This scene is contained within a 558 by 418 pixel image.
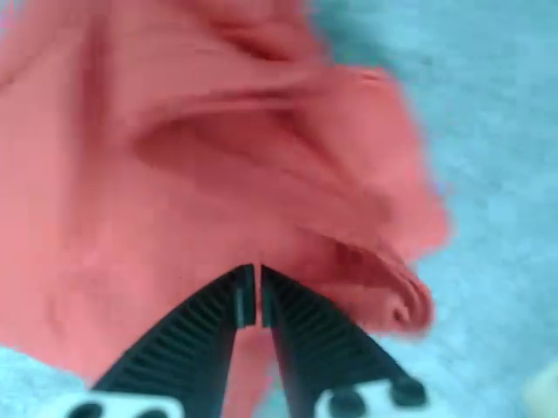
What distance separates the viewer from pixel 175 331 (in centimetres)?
9.9

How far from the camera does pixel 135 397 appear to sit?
78 millimetres

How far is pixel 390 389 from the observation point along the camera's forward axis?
0.076 m

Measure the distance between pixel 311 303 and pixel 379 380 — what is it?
0.032 m

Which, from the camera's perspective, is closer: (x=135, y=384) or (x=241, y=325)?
(x=135, y=384)

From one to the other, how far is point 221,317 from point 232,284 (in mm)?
17

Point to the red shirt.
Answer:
(174, 174)

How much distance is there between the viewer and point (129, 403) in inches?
2.82

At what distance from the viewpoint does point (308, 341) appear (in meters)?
0.094

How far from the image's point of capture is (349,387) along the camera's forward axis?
8.0cm

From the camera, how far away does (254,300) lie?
0.126 m

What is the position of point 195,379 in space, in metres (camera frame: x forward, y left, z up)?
(0.085, 0.016, -0.037)

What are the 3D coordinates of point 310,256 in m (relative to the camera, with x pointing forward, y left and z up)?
(0.149, -0.015, -0.019)

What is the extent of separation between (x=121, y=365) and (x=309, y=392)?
0.041 meters

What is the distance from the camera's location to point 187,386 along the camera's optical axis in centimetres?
8.4
